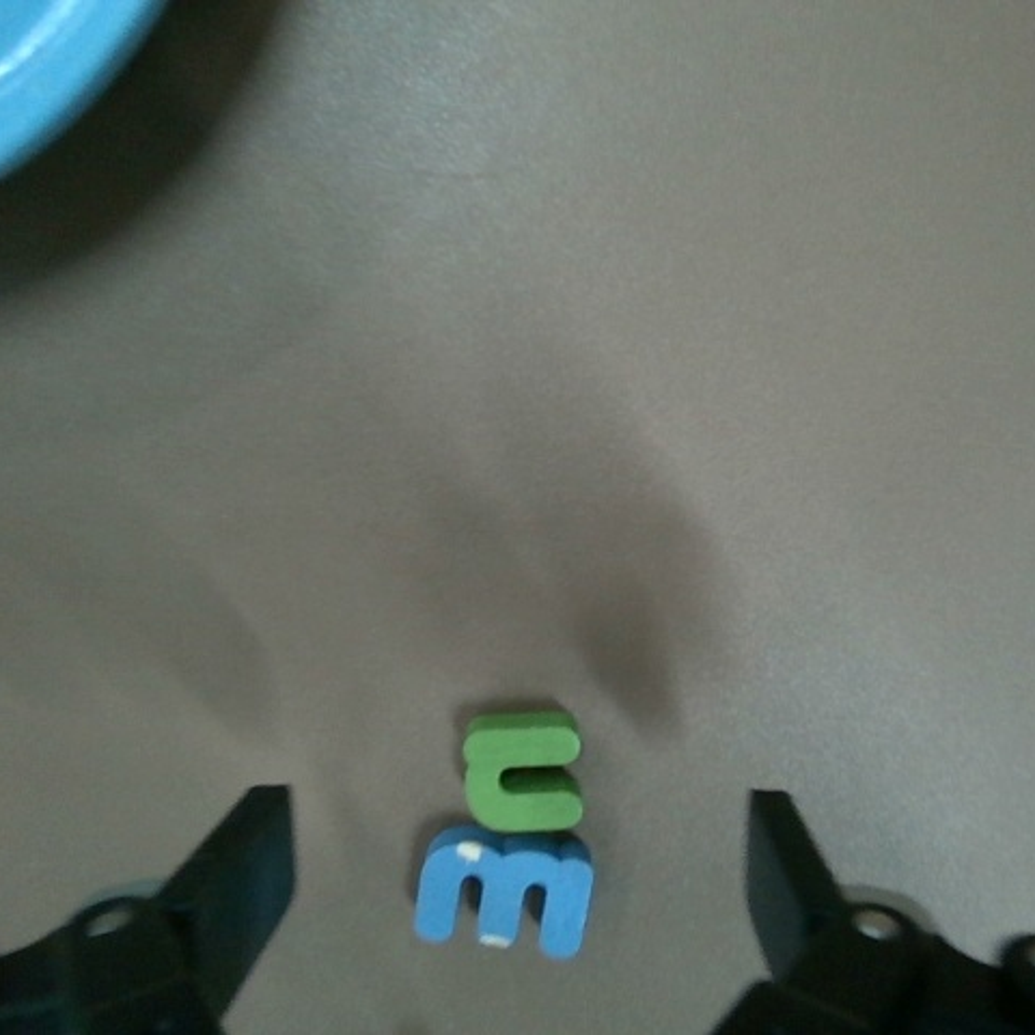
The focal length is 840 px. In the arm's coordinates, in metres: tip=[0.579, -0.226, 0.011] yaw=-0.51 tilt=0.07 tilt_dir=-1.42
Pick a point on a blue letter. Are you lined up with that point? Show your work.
Blue letter: at (533, 861)
Spot straight below the gripper: (520, 810)
Error right in the picture ≈ 0.002 m
Error up in the picture ≈ -0.012 m
Picture right, in the arm's axes = (cos(yaw), sin(yaw)) = (cos(-0.51), sin(-0.51)) = (0.873, -0.488)
Picture up, in the arm's axes = (-sin(yaw), cos(yaw)) = (0.488, 0.873)
Move = error right × picture right + error up × picture up = 0.002 × (0.873, -0.488) + (-0.012) × (0.488, 0.873) = (-0.004, -0.011) m
New position = tip + move = (0.579, -0.226) + (-0.004, -0.011) = (0.575, -0.237) m
Length of the move = √((-0.004)² + (-0.011)²) = 0.012 m
Lined up (within 0.02 m)? 0.012 < 0.02, so yes
